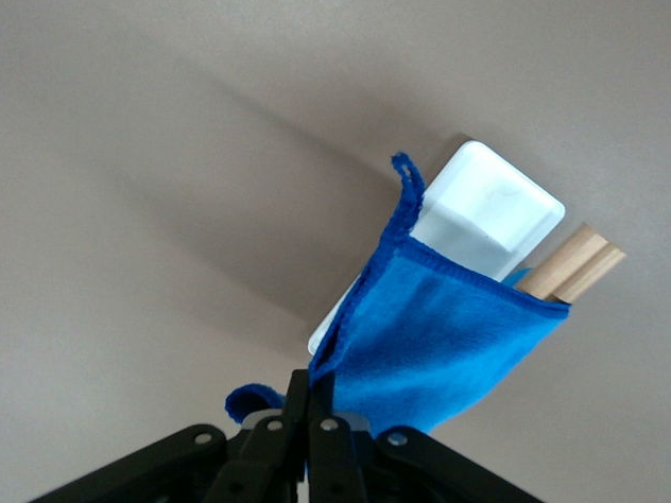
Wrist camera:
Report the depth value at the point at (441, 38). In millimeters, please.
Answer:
That's 287 mm.
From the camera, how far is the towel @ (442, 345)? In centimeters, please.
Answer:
Close to 19.0 cm.
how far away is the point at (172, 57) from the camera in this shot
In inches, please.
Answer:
Looks like 11.4 in.
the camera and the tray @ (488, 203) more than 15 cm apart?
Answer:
Yes
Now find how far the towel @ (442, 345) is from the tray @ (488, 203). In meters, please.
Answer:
roughly 0.181 m
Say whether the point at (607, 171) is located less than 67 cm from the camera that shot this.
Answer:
Yes
